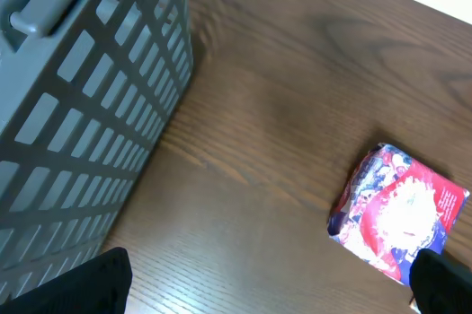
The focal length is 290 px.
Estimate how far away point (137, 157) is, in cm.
29.8
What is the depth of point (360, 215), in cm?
32.3
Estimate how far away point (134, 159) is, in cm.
29.2
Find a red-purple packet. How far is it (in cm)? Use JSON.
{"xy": [398, 207], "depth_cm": 32.3}
